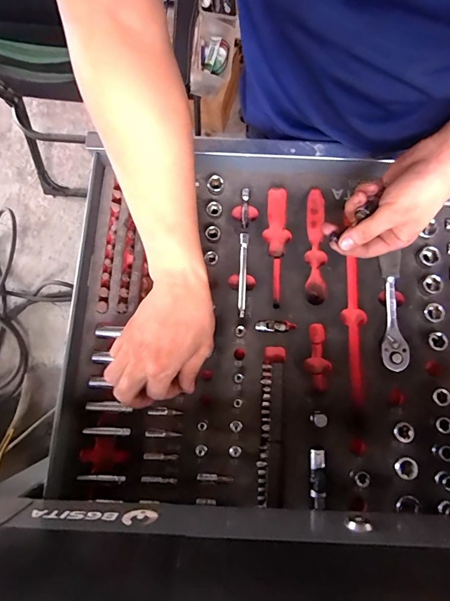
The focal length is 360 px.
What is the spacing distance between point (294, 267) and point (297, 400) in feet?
0.497

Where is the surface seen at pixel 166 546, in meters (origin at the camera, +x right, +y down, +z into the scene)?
(-0.040, 0.174, 0.271)

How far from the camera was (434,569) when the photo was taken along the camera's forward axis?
0.258m

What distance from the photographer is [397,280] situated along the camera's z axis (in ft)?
1.356

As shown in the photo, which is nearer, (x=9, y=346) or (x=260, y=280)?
(x=260, y=280)

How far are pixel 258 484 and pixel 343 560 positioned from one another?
0.418ft

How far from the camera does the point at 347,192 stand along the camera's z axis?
1.412ft

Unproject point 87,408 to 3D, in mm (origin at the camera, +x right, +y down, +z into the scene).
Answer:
(-148, 115, 405)

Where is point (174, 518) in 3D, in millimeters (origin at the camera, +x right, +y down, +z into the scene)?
(-49, 215, 378)

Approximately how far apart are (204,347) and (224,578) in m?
0.176

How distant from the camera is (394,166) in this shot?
0.337 meters

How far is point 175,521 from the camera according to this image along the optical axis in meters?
0.376

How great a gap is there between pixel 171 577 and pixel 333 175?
422mm

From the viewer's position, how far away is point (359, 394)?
1.301 feet

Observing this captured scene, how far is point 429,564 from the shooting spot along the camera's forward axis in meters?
0.260

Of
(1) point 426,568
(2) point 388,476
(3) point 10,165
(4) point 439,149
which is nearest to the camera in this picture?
(1) point 426,568

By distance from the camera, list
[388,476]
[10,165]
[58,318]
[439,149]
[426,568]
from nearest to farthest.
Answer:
[426,568]
[439,149]
[388,476]
[58,318]
[10,165]

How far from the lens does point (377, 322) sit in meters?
0.408

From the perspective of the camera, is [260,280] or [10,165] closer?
[260,280]

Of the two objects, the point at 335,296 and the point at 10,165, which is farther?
the point at 10,165

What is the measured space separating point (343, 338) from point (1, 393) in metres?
1.254

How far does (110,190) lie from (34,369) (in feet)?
3.479

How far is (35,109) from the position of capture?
1469 mm
